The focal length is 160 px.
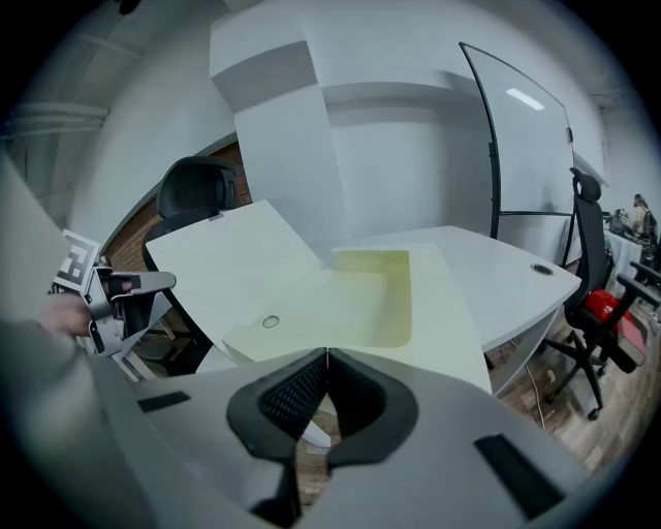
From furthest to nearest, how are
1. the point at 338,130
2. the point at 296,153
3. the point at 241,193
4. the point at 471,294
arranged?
the point at 241,193
the point at 338,130
the point at 296,153
the point at 471,294

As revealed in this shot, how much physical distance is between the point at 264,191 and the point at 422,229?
0.732 metres

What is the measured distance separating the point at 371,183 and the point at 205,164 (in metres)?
0.721

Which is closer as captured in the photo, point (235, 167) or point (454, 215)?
point (235, 167)

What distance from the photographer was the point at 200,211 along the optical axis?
34.0cm

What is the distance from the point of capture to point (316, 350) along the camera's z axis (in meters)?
0.097

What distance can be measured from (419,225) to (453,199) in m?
0.275

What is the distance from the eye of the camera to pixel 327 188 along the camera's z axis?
606 millimetres

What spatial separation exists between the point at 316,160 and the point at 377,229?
48.0 cm

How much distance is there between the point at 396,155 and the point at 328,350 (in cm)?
92.9

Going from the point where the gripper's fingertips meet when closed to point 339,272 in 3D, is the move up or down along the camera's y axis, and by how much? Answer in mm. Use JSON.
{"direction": "up", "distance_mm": 44}

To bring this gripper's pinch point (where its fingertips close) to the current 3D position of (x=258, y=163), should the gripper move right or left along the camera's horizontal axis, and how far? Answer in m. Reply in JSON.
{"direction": "left", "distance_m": 0.304}

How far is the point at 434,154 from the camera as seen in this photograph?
0.647 metres

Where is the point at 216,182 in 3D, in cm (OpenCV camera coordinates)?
(-34.4, -26.1, 37.2)

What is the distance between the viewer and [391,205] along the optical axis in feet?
2.560

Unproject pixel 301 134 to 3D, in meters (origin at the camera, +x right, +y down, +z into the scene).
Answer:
(-0.120, -0.547, 0.515)

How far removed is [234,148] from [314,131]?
49.3 cm

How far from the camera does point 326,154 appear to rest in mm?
548

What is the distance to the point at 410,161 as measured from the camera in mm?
679

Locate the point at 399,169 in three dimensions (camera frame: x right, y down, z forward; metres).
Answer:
(0.361, -0.521, 0.702)

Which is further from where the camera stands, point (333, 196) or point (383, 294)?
point (333, 196)

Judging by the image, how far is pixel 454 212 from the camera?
76.5 centimetres

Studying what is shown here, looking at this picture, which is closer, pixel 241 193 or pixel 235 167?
pixel 235 167

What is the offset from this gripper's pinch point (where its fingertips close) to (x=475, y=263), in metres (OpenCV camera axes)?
(0.353, -0.065, 0.186)

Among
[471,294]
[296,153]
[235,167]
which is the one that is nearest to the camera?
[471,294]

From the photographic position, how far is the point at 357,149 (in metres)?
0.670

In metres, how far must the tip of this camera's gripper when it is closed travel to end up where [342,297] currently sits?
0.193
